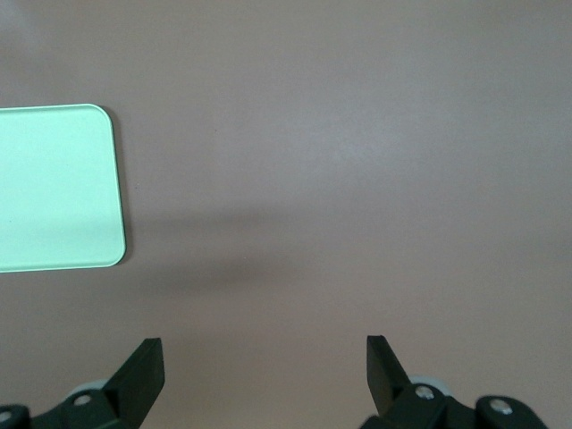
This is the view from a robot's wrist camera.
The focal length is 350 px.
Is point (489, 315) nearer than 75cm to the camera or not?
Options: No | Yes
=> Yes
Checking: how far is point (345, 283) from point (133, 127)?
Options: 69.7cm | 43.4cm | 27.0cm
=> 43.4cm
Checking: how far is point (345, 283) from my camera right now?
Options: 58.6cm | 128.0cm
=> 58.6cm
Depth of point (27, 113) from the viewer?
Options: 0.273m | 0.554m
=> 0.554m
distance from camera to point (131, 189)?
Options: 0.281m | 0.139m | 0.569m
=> 0.569m
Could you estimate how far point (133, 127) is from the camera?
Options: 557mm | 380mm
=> 557mm
